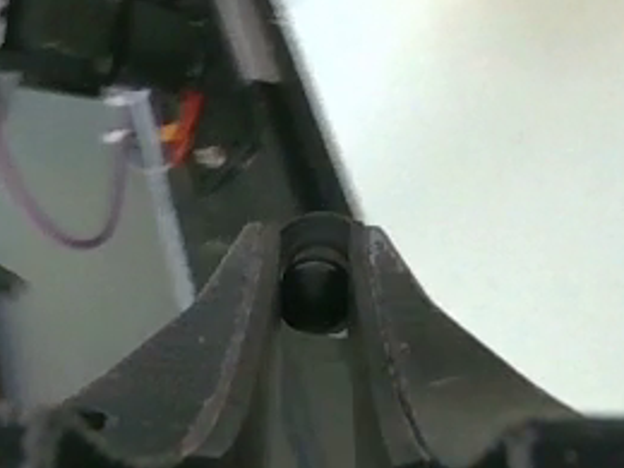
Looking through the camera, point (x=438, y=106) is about 46.5 cm away.
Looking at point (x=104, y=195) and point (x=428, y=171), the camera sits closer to point (x=428, y=171).
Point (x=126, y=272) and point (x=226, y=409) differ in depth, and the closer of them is point (x=226, y=409).
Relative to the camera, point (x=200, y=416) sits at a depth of 7.6 cm.
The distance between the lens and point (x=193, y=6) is 62.5 cm.
